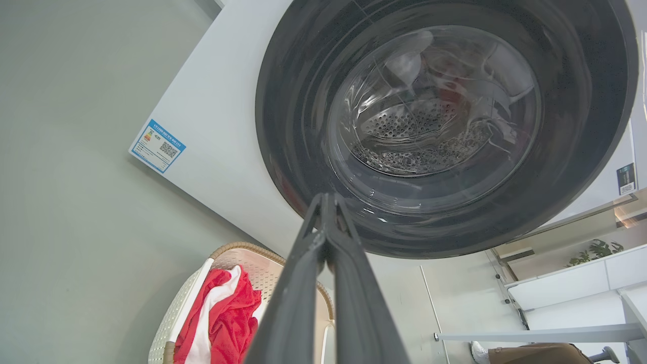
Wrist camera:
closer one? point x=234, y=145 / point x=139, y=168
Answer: point x=234, y=145
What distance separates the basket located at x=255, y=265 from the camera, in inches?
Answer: 18.6
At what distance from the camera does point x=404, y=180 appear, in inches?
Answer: 18.1
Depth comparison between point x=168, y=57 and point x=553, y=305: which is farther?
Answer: point x=553, y=305
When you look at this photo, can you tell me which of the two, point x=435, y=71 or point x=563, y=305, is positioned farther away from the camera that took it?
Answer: point x=563, y=305
